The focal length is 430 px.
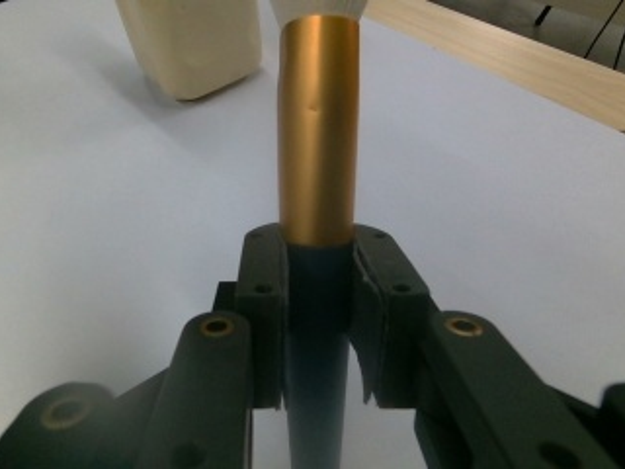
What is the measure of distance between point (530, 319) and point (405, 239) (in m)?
0.066

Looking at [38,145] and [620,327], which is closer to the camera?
[620,327]

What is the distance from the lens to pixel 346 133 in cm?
7.7

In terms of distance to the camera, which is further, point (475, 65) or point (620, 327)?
point (475, 65)

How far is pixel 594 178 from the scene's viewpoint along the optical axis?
247 millimetres

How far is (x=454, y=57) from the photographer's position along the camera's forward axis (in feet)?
1.079

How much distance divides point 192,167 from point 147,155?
0.113ft

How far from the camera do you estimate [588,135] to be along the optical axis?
26.9 cm

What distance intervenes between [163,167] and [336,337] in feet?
0.690

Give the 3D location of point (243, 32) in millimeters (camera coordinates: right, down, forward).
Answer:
(-47, -137, 283)

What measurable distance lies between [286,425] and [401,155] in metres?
0.168

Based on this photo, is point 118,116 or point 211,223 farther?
point 118,116

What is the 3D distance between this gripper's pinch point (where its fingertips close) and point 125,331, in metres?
0.123

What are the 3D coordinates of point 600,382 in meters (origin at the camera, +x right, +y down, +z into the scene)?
(0.113, 0.058, 0.177)

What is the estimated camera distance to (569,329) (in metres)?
0.191

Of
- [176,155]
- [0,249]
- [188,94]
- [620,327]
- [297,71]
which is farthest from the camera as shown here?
[188,94]

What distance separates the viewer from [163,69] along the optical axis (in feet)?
0.907

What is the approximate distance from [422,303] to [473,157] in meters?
0.214

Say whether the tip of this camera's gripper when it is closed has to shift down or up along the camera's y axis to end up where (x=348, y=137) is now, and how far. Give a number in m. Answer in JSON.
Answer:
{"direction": "up", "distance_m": 0.024}

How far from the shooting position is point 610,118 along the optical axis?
1.000 ft

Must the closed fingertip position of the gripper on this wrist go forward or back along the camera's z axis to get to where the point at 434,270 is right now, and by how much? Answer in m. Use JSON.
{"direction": "forward", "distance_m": 0.098}

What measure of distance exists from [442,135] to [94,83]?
266 mm

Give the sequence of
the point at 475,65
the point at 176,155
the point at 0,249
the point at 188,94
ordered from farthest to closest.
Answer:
the point at 475,65
the point at 188,94
the point at 176,155
the point at 0,249

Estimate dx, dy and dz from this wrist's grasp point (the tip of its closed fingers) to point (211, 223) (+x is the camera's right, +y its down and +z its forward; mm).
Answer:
(-55, -12, 118)

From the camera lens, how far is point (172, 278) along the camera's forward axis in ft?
0.687

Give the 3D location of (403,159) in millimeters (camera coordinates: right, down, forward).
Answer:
(54, -45, 260)

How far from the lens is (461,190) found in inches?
9.58
